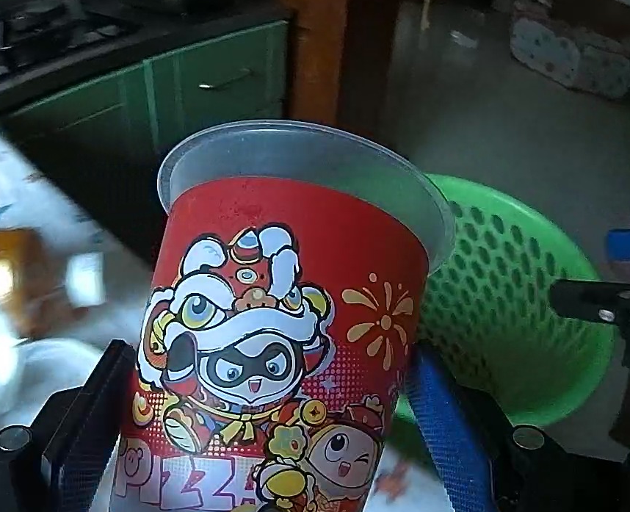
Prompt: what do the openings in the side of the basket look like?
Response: rows of small oval holes

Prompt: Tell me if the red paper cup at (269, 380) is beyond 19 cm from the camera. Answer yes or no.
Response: no

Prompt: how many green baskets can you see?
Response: there's one green basket.

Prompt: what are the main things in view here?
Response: a cup, a basket, cabinets and a stove

